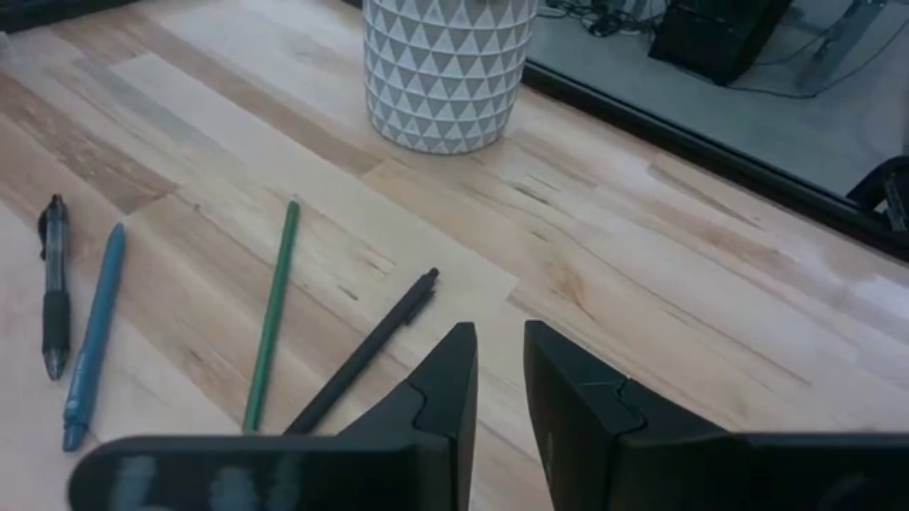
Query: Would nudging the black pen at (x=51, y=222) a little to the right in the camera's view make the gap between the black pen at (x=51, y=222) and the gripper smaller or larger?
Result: smaller
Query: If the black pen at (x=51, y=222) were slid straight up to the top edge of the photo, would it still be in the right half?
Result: no
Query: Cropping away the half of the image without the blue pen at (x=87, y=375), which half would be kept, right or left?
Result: left
